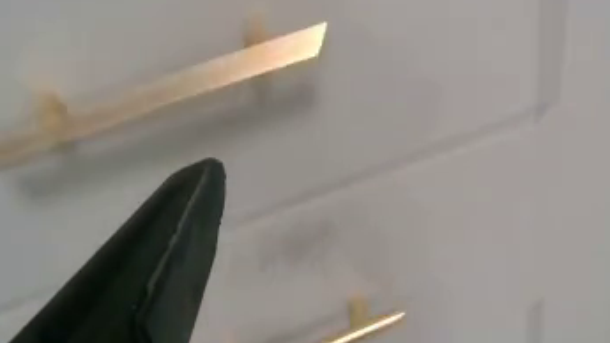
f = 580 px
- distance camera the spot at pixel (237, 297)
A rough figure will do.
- 337 mm
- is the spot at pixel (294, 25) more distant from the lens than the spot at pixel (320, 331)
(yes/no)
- No
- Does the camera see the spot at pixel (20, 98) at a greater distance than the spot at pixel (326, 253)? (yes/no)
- No
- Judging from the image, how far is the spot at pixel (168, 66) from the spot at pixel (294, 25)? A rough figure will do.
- 52 mm
